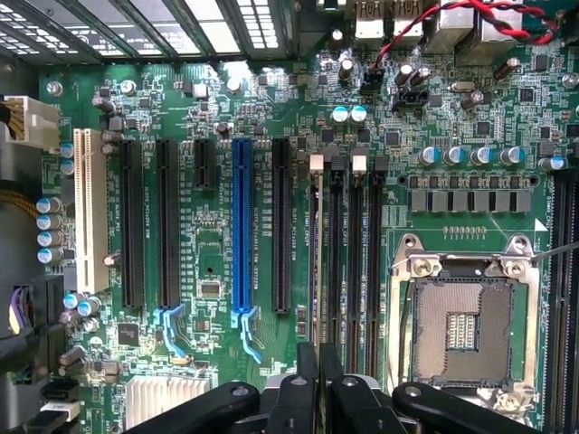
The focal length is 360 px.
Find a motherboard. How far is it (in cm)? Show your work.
Pixel: (240, 212)
Endpoints: (39, 234), (561, 229)
Apparent size = √((561 − 39)² + (234 − 229)²) = 522 px
True size ≈ 27.5 cm
Depth = focal length × true size ÷ apparent size = 360 × 27.5 ÷ 522 = 19.0 cm
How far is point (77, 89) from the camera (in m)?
0.195
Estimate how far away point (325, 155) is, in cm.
18.7
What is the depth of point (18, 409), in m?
0.196
